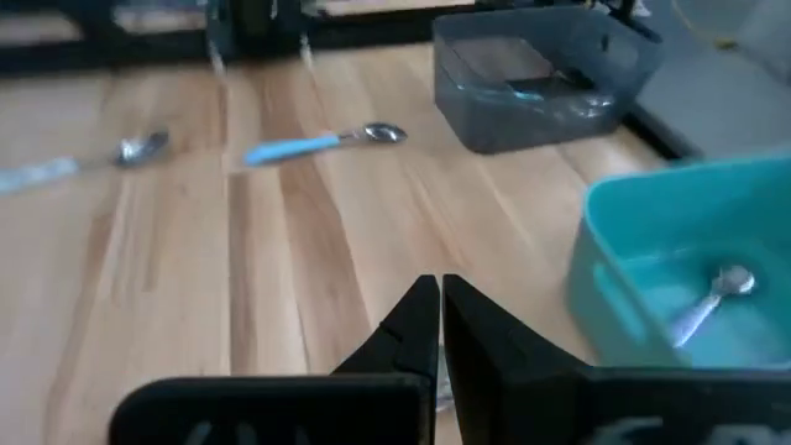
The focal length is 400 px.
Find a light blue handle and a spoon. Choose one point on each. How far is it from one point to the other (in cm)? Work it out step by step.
Light blue handle: pixel (270, 152), depth ≈ 37.2 cm
Spoon: pixel (380, 134), depth ≈ 40.1 cm
Offset in the image plane ≈ 10.3 cm
Depth offset = 40.1 − 37.2 = 2.9 cm
Total distance = √(offset in the image plane² + depth offset²) = √(10.3² + 2.9²) = 10.7 cm
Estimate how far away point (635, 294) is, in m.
0.193
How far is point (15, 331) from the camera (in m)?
0.251
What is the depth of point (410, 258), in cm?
30.2
